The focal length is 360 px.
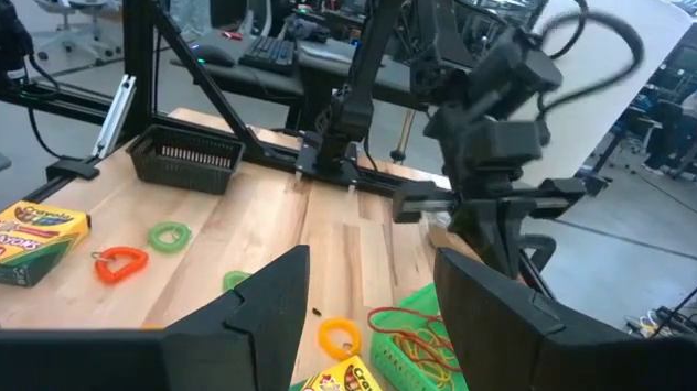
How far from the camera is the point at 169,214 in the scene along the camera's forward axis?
0.498 metres

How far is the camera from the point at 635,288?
95.74 inches

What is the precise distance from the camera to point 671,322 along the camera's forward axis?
6.882 feet

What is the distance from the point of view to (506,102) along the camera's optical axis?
1.139 feet

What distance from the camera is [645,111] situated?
4558 mm

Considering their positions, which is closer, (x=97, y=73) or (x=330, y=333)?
(x=330, y=333)

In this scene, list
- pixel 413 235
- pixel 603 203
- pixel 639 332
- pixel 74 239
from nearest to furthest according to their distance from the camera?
pixel 74 239 → pixel 413 235 → pixel 639 332 → pixel 603 203

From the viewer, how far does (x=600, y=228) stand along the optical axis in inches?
125.07

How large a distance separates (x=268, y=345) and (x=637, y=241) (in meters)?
4.046

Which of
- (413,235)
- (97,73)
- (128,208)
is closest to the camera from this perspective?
(128,208)

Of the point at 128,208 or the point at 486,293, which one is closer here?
the point at 486,293

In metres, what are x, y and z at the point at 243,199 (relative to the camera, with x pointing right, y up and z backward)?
(-0.170, -0.007, -0.577)

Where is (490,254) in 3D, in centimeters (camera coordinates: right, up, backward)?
(13.0, -5.5, -32.8)

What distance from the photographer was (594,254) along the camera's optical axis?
2711 mm

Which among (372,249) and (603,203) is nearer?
(372,249)

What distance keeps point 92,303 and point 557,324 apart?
42.0cm

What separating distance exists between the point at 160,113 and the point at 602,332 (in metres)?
0.797

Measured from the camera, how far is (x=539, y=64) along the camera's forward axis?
331 millimetres

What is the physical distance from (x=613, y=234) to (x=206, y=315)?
389.3 cm

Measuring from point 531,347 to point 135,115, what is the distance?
2.371 feet

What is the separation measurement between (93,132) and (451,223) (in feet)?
2.439

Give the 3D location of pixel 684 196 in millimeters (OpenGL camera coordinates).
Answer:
(4476, -16, -4759)

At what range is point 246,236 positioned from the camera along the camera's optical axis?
50.5 centimetres
